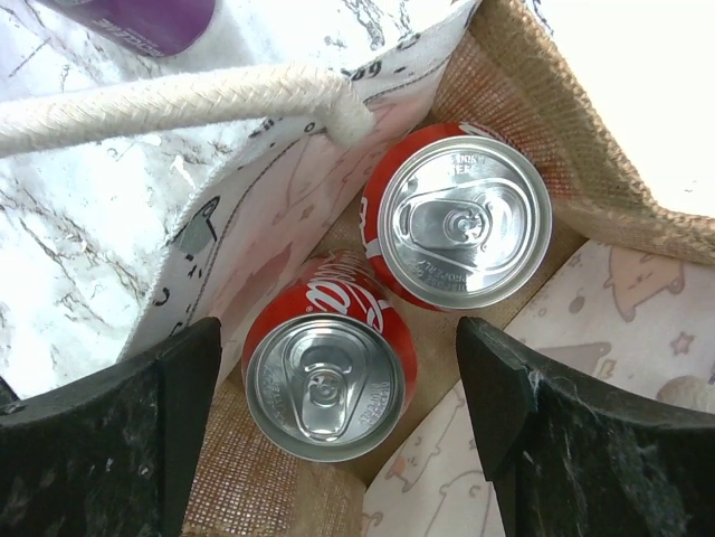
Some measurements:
| nearer of the point at (x=502, y=421) and the point at (x=343, y=66) | The point at (x=502, y=421) |
| the point at (x=477, y=278) distance from lens | 13.8 cm |
| the point at (x=508, y=431) depth from viewpoint | 10.2 cm |
| depth separation the point at (x=49, y=398) to the point at (x=442, y=424) | 16.9 cm |
| camera range to the point at (x=45, y=298) | 26.6 cm |
| point-to-point distance the point at (x=442, y=424)–the point at (x=477, y=278) | 14.2 cm |
